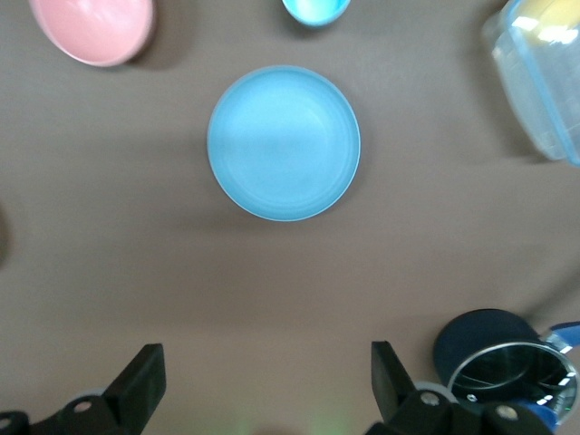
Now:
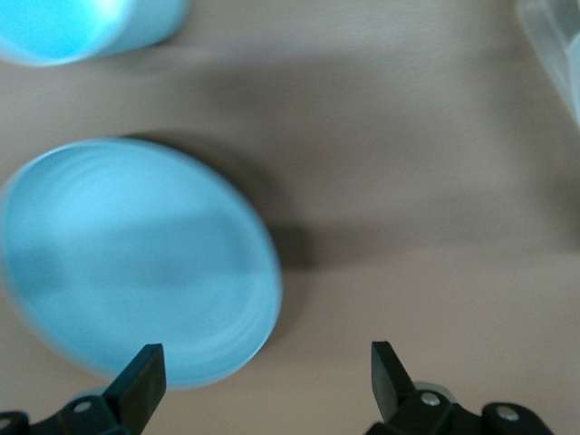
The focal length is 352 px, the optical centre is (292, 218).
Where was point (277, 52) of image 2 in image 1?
[373, 40]
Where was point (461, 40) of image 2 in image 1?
[457, 44]
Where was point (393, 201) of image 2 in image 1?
[419, 121]
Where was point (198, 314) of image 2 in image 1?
[302, 184]
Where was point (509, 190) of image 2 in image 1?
[476, 120]
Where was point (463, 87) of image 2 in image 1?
[456, 66]
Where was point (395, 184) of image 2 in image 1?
[421, 112]
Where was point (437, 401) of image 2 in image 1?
on the gripper
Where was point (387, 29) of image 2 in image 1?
[424, 36]
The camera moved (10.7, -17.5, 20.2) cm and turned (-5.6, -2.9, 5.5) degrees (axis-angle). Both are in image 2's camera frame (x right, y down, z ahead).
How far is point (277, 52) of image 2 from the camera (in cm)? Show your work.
In image 1: (373, 40)
Lens distortion: small
Corrected for the turn = (373, 40) rotated by (5.6, 2.9, -5.5) degrees = (377, -17)
Parallax in x = 377 - 277 = 100 px
Pixels from centre = 377 - 292 = 85 px
Depth = (focal length × move right - pixels from centre × move ahead) / parallax = (352 × 10.7 - 85 × 20.2) / 100 = (3766.4 - 1717) / 100 = 2049.4 / 100 = 20.5 cm
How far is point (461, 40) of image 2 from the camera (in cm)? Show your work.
In image 1: (457, 44)
Lens distortion: small
Corrected for the turn = (457, 44) rotated by (5.6, 2.9, -5.5) degrees = (469, -24)
Parallax in y = -24 - 40 = -64 px
Pixels from centre = -24 - 218 = -242 px
Depth = (focal length × move down - pixels from centre × move ahead) / parallax = (352 × (-17.5) - (-242) × 20.2) / (-64) = (-6160 - (-4888.4)) / (-64) = -1271.6 / (-64) = 19.9 cm
